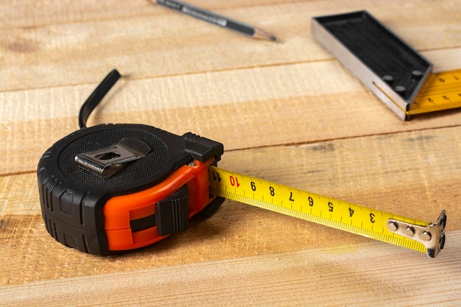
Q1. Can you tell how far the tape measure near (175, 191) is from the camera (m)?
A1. Roughly 0.449 metres from the viewpoint.

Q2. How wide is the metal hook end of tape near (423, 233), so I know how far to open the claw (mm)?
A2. The metal hook end of tape near (423, 233): about 21 millimetres.

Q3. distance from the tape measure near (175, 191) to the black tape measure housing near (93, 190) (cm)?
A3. Straight line: 3.7 centimetres.

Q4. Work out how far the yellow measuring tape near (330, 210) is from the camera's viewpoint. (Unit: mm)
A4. 454 millimetres.

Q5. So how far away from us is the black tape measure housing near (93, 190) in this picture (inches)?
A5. 17.3 inches or so.

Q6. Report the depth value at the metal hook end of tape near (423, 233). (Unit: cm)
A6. Its depth is about 43.6 centimetres.

